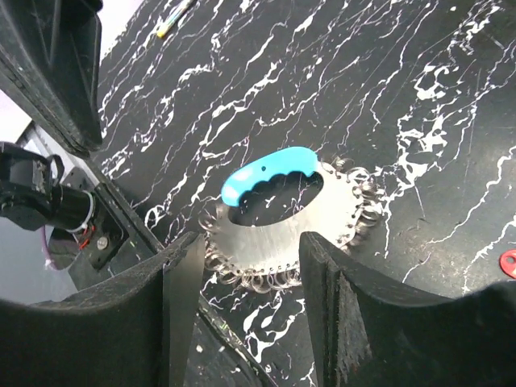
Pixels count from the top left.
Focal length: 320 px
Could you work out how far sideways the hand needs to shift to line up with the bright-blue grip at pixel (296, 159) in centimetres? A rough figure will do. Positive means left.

-5

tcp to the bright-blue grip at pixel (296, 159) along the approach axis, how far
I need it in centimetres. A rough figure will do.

16

